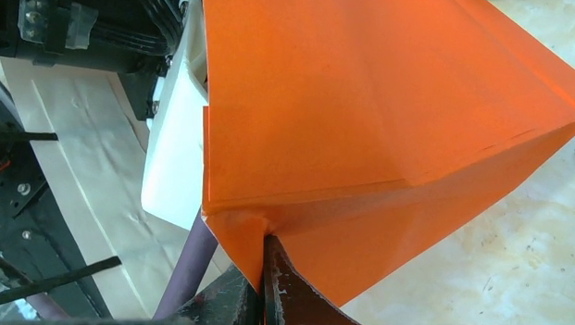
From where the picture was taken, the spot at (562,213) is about 29.6 cm away.
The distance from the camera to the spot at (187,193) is 12.6 cm.
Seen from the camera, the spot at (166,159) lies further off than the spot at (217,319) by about 4.6 cm.
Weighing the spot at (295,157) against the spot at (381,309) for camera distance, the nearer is the spot at (295,157).
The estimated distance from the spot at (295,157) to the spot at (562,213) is 27.3 cm.
